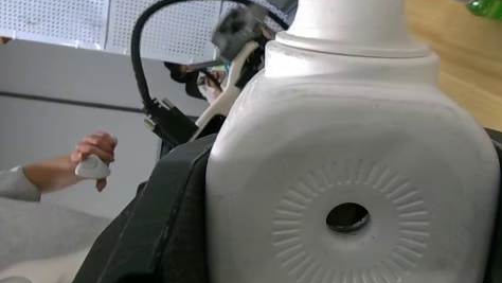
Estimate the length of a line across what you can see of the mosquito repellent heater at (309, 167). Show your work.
Actual size: about 5.3 cm
Edge pixels: (208, 167), (498, 167)
Size in the image = 498 - 208 = 290 px
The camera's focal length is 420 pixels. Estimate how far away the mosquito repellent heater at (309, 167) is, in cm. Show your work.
Depth = focal length * actual size / size in the image = 420 * 5.3 / 290 = 7.7 cm
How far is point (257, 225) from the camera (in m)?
0.076
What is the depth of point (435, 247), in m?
0.077
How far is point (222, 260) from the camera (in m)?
0.078
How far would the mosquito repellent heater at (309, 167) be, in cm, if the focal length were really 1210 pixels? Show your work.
Depth = focal length * actual size / size in the image = 1210 * 5.3 / 290 = 22.1 cm
